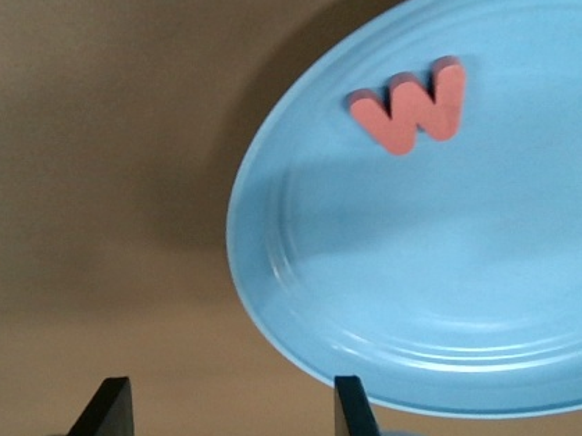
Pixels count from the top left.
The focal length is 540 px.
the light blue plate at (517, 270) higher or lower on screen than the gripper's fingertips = higher
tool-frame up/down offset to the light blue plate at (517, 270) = 3 cm up
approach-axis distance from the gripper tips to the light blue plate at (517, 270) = 5 cm
